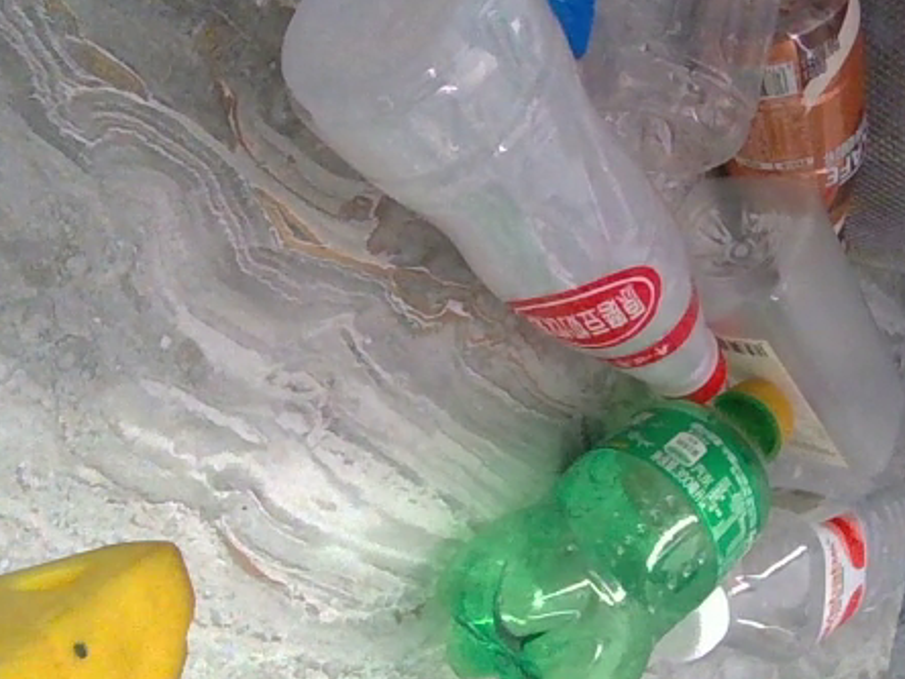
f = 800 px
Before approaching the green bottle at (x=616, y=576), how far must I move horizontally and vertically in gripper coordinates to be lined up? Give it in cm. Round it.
1 cm to the right and 10 cm down
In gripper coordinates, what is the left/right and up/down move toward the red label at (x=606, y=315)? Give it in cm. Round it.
1 cm to the right and 3 cm down
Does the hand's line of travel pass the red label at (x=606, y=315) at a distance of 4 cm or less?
yes
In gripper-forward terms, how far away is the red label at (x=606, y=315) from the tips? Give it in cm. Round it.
12 cm
